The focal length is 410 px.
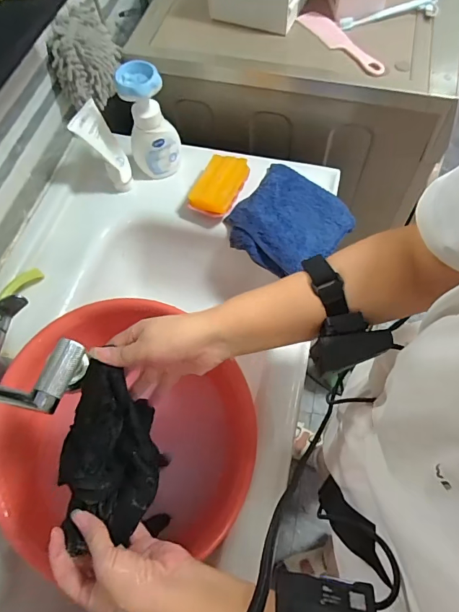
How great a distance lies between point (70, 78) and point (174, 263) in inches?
13.78

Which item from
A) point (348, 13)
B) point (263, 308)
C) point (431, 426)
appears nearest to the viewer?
point (431, 426)

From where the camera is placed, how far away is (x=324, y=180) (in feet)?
2.566

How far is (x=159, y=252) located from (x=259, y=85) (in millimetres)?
353

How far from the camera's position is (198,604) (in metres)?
0.319

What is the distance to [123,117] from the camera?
32.04 inches

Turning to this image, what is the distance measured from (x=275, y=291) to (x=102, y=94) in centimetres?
57.8

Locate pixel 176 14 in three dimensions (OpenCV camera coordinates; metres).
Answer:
(-0.100, -0.562, 0.794)

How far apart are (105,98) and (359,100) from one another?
0.454 meters

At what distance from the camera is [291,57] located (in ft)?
2.374

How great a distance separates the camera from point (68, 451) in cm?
39.2

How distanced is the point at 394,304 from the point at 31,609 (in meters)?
0.604

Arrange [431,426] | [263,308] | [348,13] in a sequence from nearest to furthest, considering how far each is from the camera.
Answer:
1. [431,426]
2. [263,308]
3. [348,13]

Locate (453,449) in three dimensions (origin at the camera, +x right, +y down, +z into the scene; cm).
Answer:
(15.6, 9.9, 27.8)

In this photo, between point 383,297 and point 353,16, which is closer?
point 383,297

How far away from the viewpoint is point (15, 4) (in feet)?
1.745

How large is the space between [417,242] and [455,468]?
7.45 inches

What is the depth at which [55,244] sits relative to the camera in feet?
2.513

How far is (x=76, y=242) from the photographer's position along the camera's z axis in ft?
2.555

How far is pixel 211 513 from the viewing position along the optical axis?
1.800 feet

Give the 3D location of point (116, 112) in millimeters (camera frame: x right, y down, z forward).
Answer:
(-217, -375, 803)

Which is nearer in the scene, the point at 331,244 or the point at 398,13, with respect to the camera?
the point at 331,244

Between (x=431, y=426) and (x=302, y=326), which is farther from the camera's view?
(x=302, y=326)
